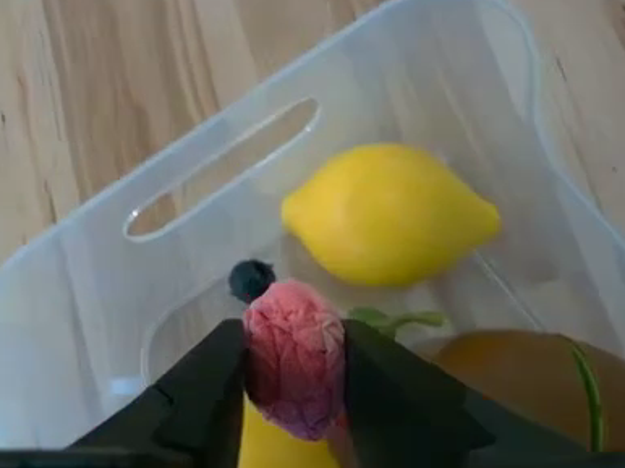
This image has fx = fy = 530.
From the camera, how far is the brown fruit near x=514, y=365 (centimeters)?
12.6 centimeters

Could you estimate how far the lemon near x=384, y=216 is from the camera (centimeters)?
14.3 centimeters

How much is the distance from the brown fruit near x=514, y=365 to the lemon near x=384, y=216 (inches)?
1.9 inches

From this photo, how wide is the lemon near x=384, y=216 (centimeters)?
4.4 centimeters

